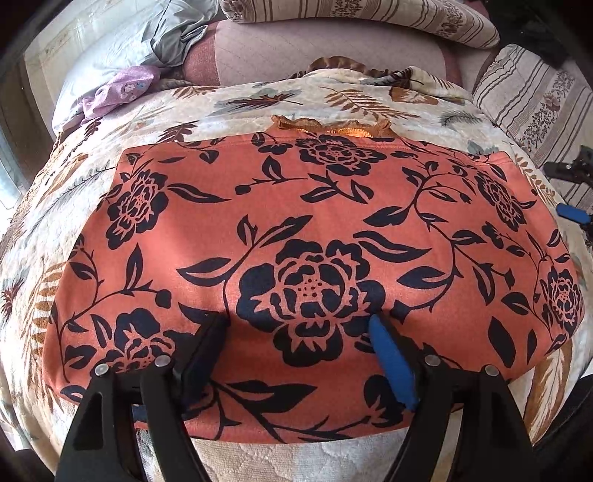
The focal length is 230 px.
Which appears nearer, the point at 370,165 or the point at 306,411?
the point at 306,411

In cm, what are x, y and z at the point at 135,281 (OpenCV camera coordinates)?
(-10.0, 1.7, 11.6)

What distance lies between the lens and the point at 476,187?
0.490 feet

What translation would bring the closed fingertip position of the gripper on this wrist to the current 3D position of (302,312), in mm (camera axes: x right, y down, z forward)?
(4, -7, -21)

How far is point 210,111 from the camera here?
12.12 inches

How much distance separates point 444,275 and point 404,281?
0.026 m

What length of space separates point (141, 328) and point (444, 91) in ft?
2.358

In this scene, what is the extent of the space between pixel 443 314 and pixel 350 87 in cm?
44.1

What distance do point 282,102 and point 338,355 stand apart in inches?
14.18

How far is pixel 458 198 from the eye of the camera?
0.457 feet

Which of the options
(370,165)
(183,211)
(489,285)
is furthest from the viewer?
(370,165)

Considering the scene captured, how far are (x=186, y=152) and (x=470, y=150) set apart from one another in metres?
0.388

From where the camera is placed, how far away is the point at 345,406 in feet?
0.288

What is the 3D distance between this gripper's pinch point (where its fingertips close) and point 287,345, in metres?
0.028

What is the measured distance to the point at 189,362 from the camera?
71 mm

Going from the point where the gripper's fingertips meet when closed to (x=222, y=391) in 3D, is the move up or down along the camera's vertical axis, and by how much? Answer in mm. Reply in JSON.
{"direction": "down", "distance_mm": 31}

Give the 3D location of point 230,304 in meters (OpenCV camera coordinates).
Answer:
(-0.033, 0.025, 0.111)

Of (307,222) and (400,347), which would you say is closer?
(400,347)

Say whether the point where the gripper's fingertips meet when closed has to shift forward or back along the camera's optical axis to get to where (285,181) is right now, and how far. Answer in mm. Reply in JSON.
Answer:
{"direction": "forward", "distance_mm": 25}

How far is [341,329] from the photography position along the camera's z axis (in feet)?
0.350

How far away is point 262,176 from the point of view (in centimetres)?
16.0

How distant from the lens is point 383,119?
270mm

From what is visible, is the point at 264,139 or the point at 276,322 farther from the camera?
the point at 264,139

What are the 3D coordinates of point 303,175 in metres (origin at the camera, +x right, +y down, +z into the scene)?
(0.006, -0.058, 0.160)

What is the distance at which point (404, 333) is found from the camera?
9.9 cm

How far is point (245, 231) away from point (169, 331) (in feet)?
0.236

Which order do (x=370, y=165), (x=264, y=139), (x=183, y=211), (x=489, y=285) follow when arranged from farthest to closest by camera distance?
(x=264, y=139) > (x=370, y=165) > (x=183, y=211) > (x=489, y=285)
